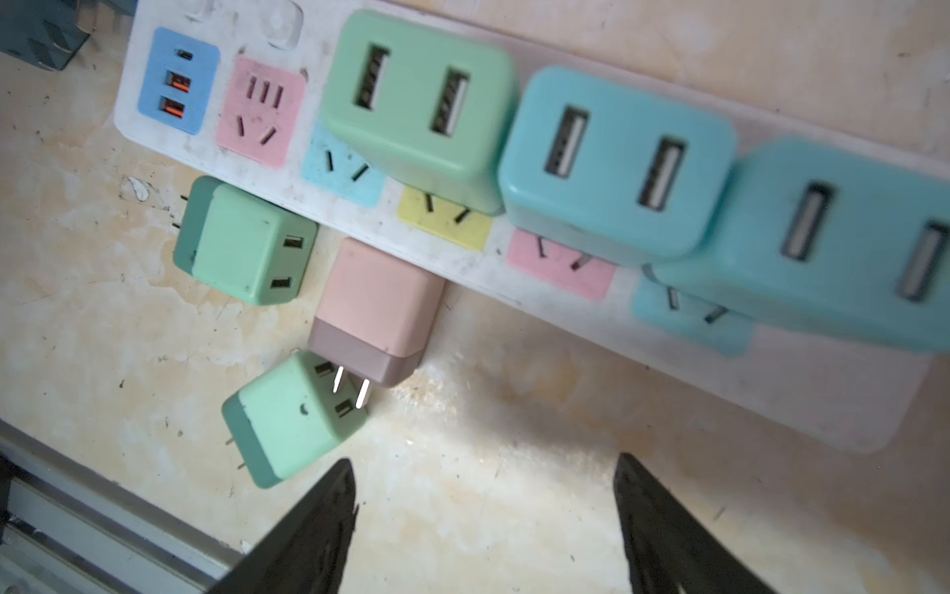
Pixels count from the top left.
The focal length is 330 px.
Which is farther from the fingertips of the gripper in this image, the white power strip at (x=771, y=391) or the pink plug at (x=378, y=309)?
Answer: The white power strip
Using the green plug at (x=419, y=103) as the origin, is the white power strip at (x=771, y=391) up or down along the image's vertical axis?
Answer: Down
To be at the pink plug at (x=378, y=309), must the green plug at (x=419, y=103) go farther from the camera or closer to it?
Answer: Farther
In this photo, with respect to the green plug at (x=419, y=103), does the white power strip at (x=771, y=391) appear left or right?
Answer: Right
